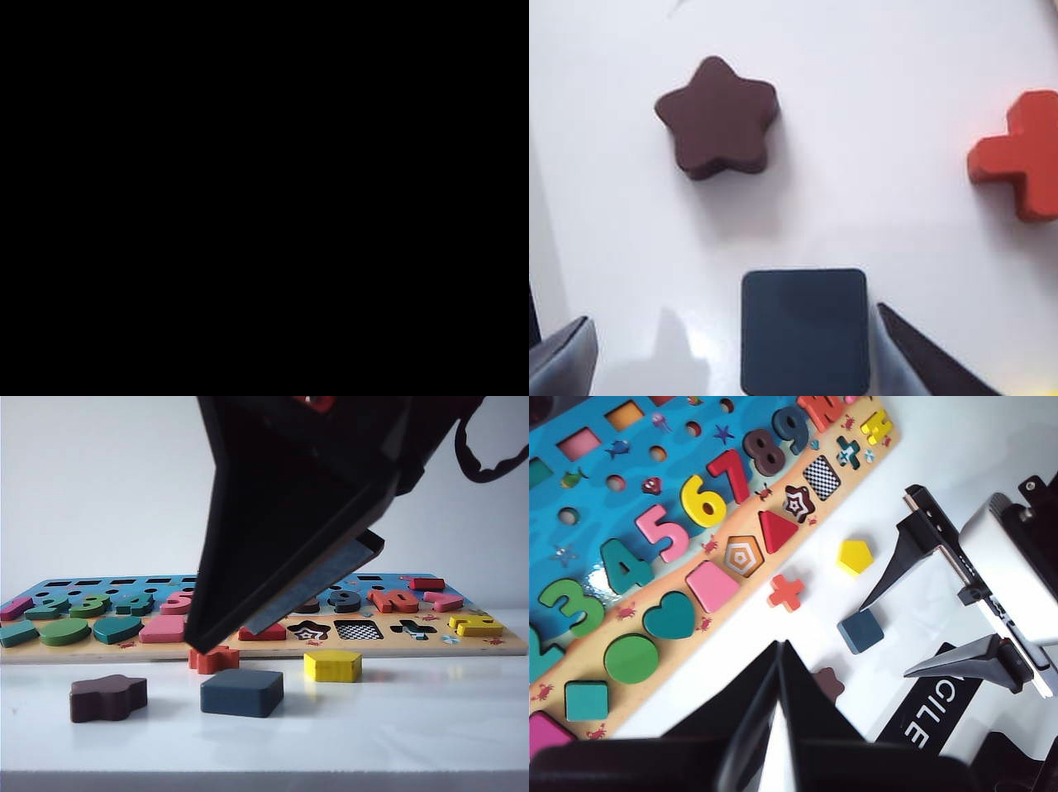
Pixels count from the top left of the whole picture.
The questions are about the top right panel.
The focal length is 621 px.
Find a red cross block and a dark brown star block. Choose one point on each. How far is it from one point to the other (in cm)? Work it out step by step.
Red cross block: pixel (1042, 155), depth ≈ 15.7 cm
Dark brown star block: pixel (717, 115), depth ≈ 16.6 cm
Difference across the image ≈ 8.3 cm
Depth difference = 16.6 − 15.7 = 0.9 cm
Straight-line distance = √(difference across the image² + depth difference²) = √(8.3² + 0.9²) = 8.3 cm
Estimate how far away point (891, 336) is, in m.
0.12
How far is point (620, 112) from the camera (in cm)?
18.2
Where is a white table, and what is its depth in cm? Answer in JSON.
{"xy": [870, 56], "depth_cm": 17.6}
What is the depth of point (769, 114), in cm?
16.9
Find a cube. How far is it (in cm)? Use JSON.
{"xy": [806, 330], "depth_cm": 15.5}
